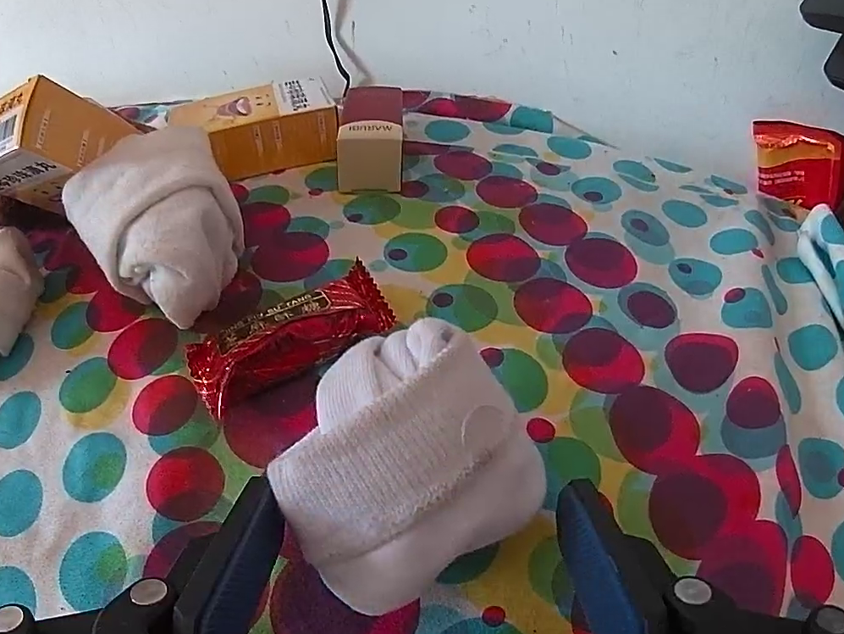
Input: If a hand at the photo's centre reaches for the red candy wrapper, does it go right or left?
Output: left
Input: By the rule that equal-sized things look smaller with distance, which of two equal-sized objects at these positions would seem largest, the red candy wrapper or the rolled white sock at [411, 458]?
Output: the rolled white sock
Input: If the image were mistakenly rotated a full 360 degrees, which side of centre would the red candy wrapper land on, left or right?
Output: left
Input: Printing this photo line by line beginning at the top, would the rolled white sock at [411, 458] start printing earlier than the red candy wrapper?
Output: no
